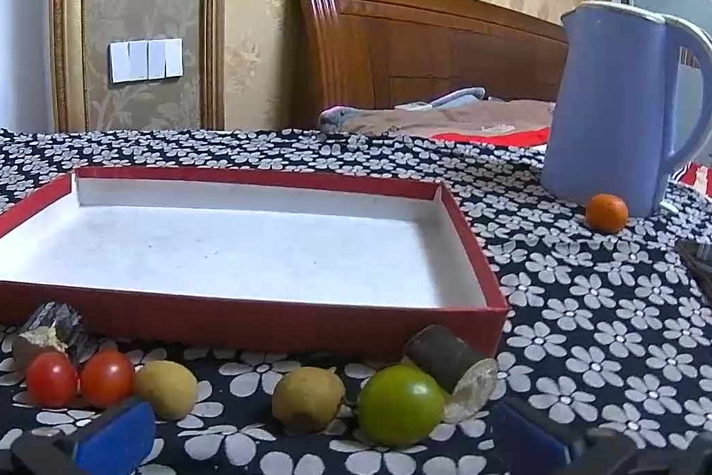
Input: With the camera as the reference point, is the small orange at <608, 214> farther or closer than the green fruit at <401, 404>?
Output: farther
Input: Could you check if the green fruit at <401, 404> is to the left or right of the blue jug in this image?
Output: left
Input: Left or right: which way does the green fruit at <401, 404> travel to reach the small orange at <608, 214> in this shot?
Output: right
